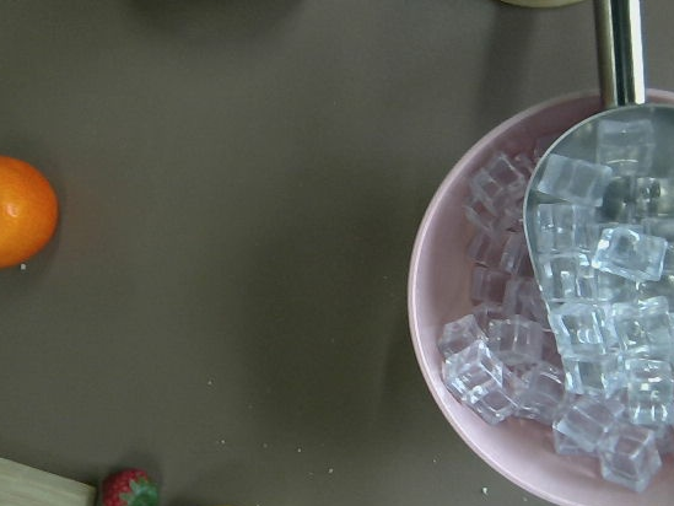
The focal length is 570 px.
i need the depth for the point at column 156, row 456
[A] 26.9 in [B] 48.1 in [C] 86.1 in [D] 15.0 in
[D]
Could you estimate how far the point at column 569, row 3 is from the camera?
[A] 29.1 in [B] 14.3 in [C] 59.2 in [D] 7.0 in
[B]
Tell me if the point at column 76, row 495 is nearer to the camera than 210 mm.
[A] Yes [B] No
[B]
